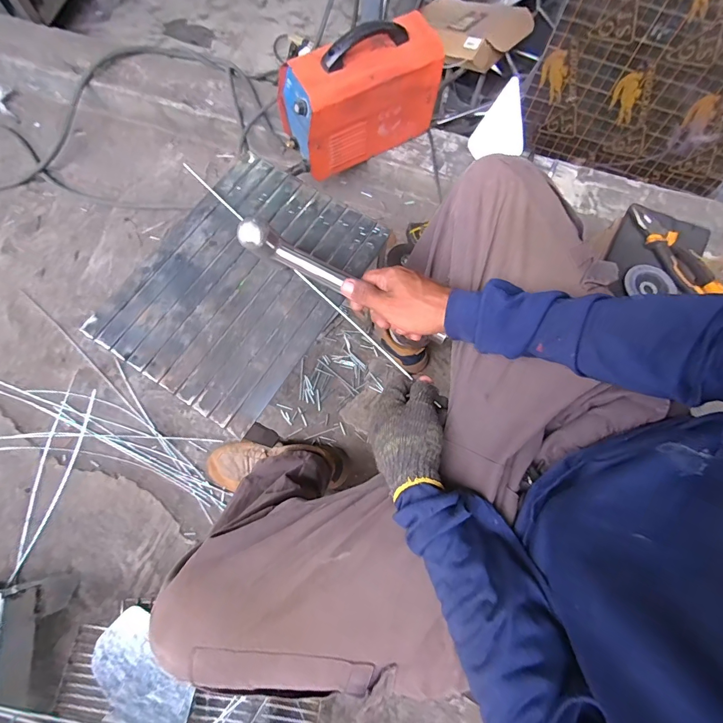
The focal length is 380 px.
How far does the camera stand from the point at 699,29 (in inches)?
29.45

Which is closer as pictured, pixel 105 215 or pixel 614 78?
pixel 614 78

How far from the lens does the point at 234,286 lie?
0.506 metres

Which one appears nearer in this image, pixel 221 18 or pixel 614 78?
pixel 614 78

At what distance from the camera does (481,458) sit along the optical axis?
393mm

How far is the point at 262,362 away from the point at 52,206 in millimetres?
925

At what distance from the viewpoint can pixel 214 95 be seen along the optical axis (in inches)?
38.68

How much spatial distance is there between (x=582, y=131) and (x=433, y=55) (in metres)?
0.452

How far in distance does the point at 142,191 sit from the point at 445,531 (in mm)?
1117

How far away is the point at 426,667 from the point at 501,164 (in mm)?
525

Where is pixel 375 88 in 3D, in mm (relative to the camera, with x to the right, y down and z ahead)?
(28, -546, 753)

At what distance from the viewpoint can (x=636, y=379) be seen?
1.111 ft

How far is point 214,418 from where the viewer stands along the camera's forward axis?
451 millimetres

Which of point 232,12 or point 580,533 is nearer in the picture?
point 580,533

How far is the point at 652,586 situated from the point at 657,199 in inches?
40.72

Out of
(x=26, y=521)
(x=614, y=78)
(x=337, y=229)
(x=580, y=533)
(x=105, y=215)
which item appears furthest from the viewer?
(x=105, y=215)

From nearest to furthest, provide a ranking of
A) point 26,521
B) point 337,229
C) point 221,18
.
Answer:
point 337,229 < point 26,521 < point 221,18

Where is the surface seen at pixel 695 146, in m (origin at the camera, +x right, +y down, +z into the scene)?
(0.802, -0.516, 0.907)

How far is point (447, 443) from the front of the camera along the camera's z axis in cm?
41.6

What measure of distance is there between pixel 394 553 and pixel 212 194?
52.0 centimetres

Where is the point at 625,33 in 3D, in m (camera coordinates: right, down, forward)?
(0.551, -0.683, 0.786)

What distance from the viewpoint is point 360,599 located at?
0.351 m

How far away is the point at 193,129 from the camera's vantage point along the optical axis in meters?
1.013
